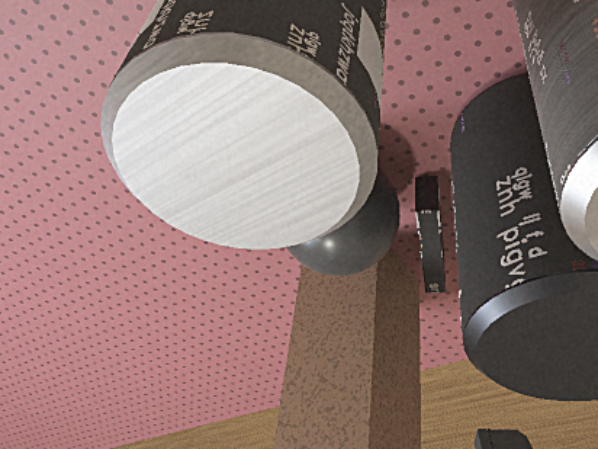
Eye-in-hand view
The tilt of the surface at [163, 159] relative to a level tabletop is 0°.
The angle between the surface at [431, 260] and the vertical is 90°.
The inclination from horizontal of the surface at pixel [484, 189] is 90°.
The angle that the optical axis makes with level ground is 42°.
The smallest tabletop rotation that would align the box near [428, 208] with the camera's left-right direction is 78°.
